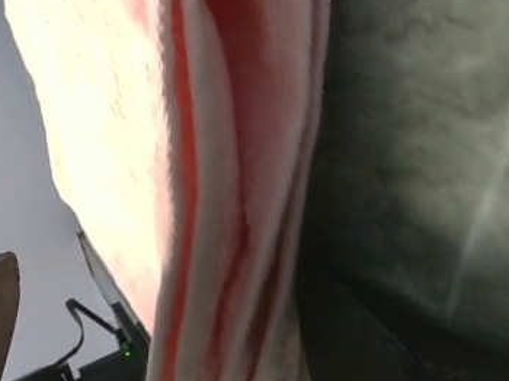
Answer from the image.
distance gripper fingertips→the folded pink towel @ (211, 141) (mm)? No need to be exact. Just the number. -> 57
